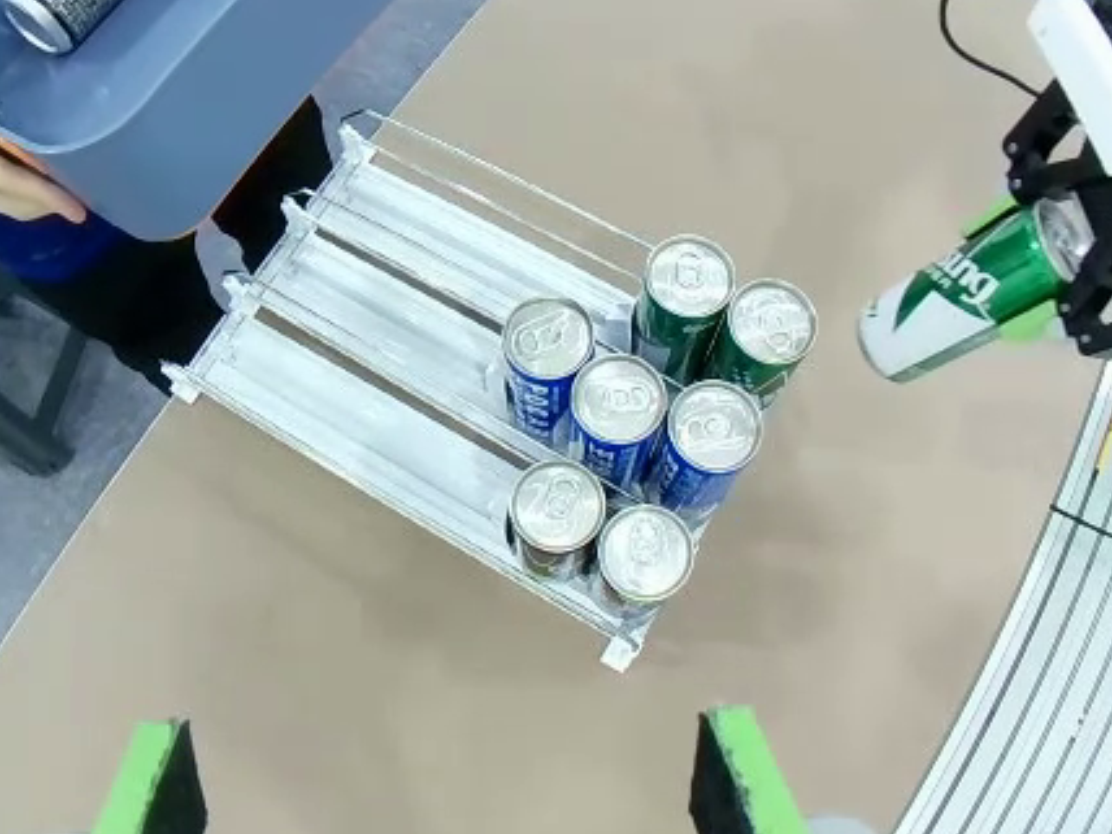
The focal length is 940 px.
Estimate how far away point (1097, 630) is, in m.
0.678
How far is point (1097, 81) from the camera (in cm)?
25.0
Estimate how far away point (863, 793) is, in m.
0.550
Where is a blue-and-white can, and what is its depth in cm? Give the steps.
Location: (713, 432)
Endpoints: (665, 430), (742, 468)
Apparent span = √((742 − 665)² + (468 − 430)²) = 86 px
Real span ≈ 4.6 cm
Depth = focal length × real span / apparent span = 940 × 4.6 / 86 = 50.3 cm
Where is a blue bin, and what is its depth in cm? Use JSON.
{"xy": [146, 141], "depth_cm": 34.8}
